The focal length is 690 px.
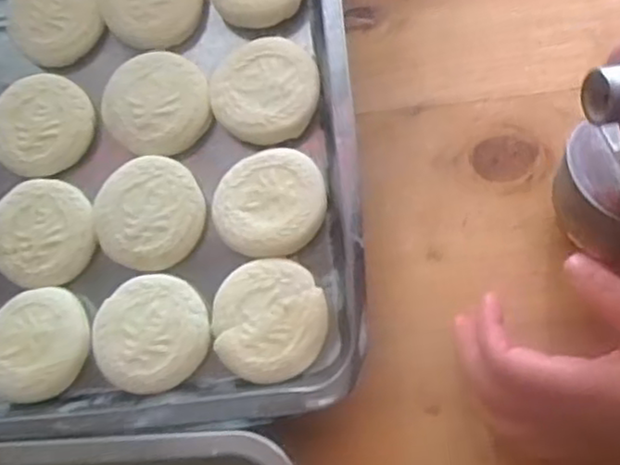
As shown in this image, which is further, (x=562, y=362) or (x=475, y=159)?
(x=475, y=159)

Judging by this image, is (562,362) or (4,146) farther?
(4,146)

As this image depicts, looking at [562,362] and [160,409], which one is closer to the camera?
[562,362]

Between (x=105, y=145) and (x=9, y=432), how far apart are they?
18.7cm

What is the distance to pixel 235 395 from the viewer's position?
398mm

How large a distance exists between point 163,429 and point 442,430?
6.42 inches

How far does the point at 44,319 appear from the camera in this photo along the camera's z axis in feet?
1.41

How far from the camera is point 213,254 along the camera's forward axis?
1.750ft

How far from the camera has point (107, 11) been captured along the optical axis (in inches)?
18.85

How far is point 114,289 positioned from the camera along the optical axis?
44.5cm

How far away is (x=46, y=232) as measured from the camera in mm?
445

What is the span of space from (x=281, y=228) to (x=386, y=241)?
71 mm

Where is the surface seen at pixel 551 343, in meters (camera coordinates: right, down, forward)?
(0.143, 0.066, 0.404)

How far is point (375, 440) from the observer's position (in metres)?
0.41

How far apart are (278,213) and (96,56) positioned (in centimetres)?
18.5

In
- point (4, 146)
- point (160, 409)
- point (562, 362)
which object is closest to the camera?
point (562, 362)

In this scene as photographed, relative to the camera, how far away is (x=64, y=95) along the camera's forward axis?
469mm

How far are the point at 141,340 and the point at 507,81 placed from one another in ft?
0.94

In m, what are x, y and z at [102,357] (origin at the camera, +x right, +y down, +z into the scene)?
(-0.124, 0.075, 0.417)

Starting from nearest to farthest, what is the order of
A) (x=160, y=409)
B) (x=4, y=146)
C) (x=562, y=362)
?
1. (x=562, y=362)
2. (x=160, y=409)
3. (x=4, y=146)

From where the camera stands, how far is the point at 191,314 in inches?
16.48

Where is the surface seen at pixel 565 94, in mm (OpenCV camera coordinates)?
(166, -90, 442)

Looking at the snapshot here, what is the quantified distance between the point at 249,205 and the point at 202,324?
0.08 m
